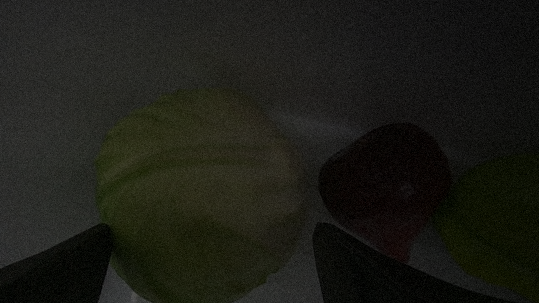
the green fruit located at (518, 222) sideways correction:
right by 4 inches
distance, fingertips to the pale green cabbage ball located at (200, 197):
1 inch
